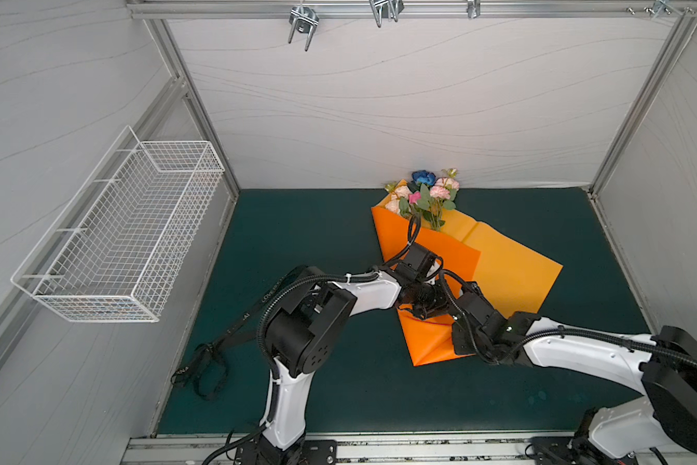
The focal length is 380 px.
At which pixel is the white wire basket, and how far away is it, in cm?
(118, 251), 69.6 cm
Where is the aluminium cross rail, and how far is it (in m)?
(150, 7), 0.802 m
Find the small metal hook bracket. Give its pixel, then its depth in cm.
(473, 8), 79.8 cm
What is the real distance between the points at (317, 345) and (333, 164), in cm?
77.4
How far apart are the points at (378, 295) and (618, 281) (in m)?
0.738
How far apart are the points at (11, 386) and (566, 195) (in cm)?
135.4
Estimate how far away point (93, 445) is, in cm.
68.4
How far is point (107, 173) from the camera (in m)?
0.713
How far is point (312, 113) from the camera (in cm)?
104.7
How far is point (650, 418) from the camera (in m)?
0.509
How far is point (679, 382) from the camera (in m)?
0.442
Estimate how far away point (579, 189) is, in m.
1.271
